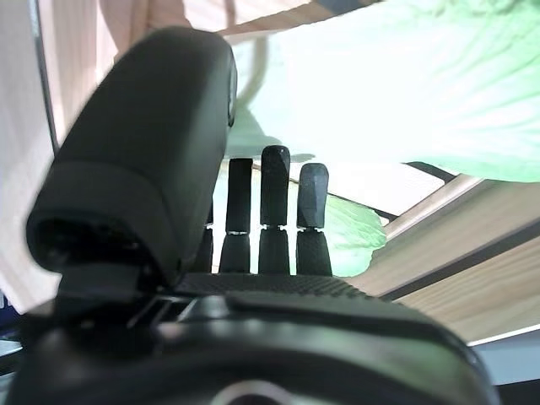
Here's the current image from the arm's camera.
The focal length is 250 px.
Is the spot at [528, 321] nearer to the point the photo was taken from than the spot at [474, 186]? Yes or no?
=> Yes.
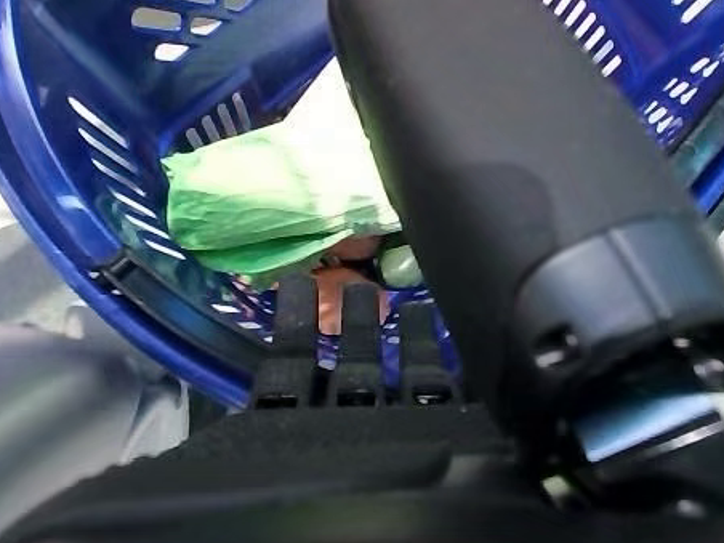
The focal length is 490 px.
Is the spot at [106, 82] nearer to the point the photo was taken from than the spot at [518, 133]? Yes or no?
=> No.
